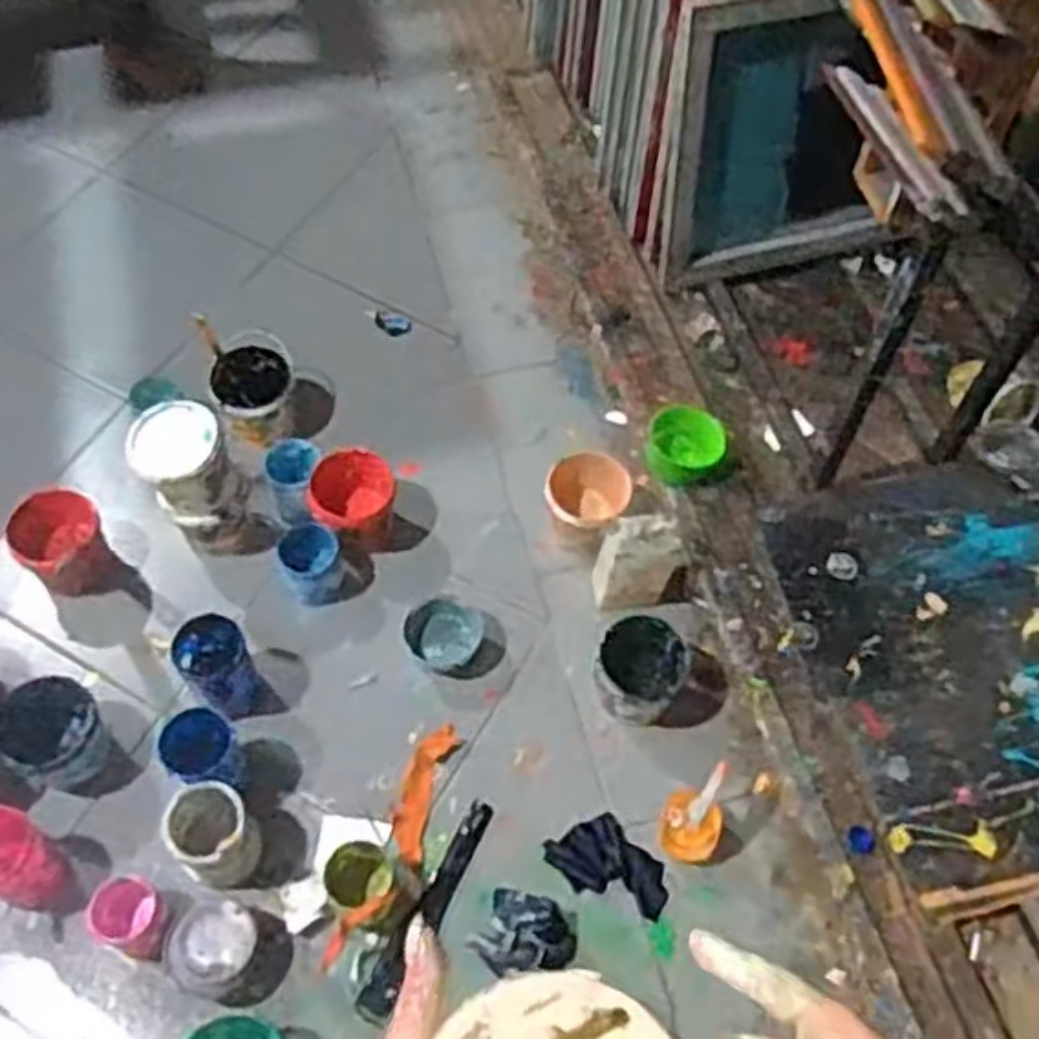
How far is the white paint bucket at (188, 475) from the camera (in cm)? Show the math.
Edge pixels: (159, 402), (228, 552)
Actual size: about 23.8 cm
Apparent size = sqrt((228 - 159)^2 + (552 - 402)^2) = 165 px
Focal length: about 1090 px
Distance from the camera = focal length * actual size / apparent size = 1090 * 23.8 / 165 = 157.2 cm
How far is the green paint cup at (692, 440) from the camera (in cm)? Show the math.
Edge pixels: (644, 445), (730, 445)
Actual size: about 13.1 cm
Apparent size = 730 - 644 = 86 px
Distance from the camera = focal length * actual size / apparent size = 1090 * 13.1 / 86 = 166.0 cm
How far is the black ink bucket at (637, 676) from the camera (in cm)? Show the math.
Edge pixels: (643, 613), (643, 725)
Actual size: about 15.9 cm
Apparent size = 725 - 613 = 112 px
Distance from the camera = focal length * actual size / apparent size = 1090 * 15.9 / 112 = 154.7 cm
